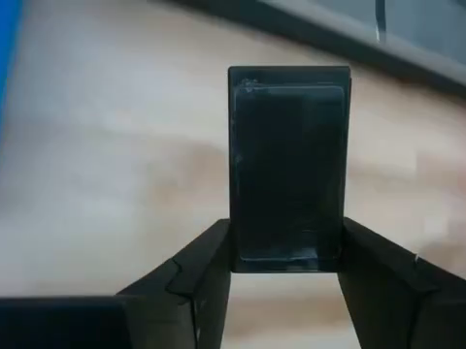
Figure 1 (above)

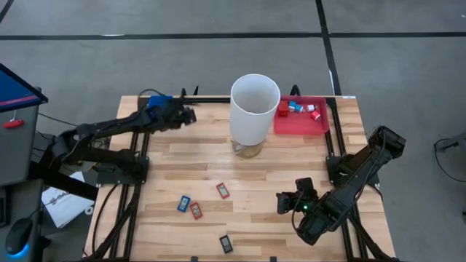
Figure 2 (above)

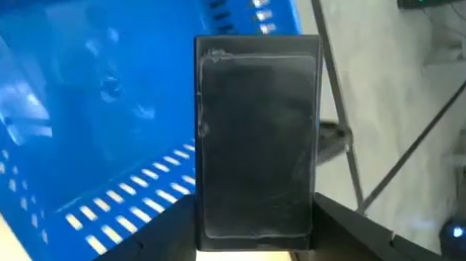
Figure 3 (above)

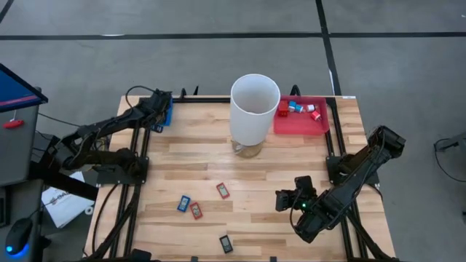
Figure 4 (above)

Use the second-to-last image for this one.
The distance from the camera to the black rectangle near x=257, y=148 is 0.093 meters.
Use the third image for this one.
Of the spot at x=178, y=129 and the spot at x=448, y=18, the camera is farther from the spot at x=448, y=18.
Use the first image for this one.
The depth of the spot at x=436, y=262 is 0.270 meters.
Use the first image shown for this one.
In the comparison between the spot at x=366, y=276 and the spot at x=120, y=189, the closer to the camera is the spot at x=366, y=276.
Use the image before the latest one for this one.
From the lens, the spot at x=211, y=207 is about 0.095 meters away.
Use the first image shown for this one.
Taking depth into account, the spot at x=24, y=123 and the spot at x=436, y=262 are 0.332 meters apart.
